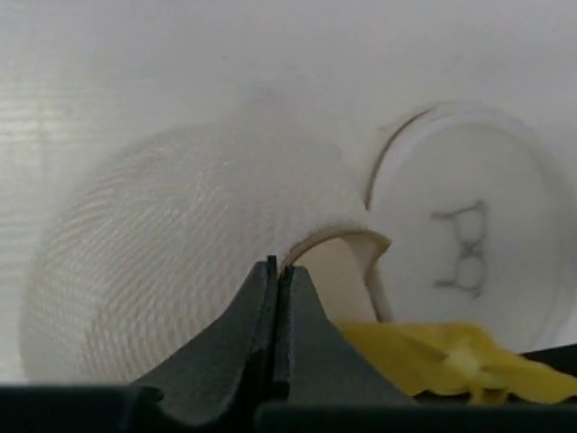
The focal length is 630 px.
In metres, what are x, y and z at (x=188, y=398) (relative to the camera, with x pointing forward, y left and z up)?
(0.074, 0.012, -0.021)

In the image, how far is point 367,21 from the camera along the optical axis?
0.34 meters

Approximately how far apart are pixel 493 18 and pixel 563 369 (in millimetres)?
240

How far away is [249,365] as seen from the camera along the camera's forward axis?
87mm

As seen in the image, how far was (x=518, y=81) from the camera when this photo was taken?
0.37 metres

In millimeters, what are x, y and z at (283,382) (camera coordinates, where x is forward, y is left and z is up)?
(81, 1, -21)

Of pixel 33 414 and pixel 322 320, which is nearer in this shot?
pixel 33 414

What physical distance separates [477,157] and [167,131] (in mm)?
172

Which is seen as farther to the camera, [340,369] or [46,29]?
[46,29]

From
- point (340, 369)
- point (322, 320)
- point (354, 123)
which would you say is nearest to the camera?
point (340, 369)

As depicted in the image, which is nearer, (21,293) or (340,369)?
(340,369)

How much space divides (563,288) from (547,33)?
0.16m

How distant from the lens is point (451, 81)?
1.167ft

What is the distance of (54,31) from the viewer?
0.964 feet

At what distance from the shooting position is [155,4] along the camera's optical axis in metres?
0.31

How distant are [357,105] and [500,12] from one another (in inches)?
4.33

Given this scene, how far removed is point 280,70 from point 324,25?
0.116 feet

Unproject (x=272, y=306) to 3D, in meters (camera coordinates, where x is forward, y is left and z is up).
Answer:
(0.115, 0.003, -0.016)

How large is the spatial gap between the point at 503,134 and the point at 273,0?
0.15m

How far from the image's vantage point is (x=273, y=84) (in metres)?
0.33

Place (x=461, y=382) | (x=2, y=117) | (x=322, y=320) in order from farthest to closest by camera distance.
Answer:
(x=2, y=117), (x=461, y=382), (x=322, y=320)

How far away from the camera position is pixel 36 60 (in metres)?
0.29

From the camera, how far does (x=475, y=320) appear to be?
365mm
